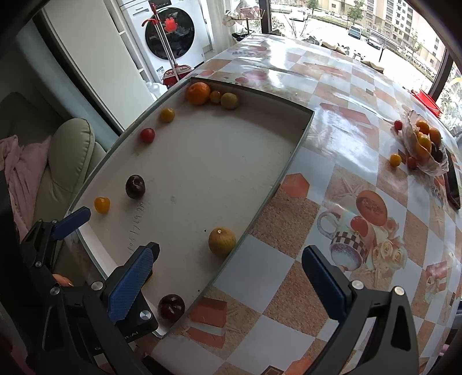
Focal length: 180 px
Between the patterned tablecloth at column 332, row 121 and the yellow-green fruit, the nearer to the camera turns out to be the yellow-green fruit.
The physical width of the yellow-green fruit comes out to 2.4 cm.
